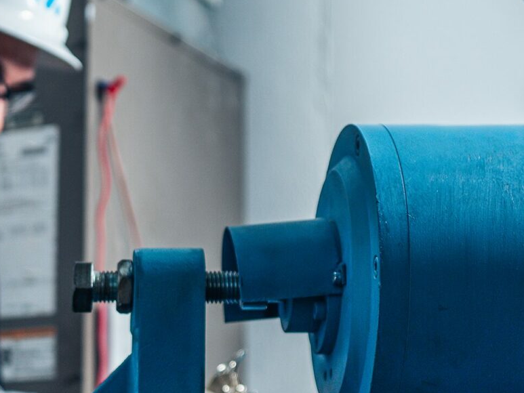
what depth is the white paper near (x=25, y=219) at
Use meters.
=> 2.11
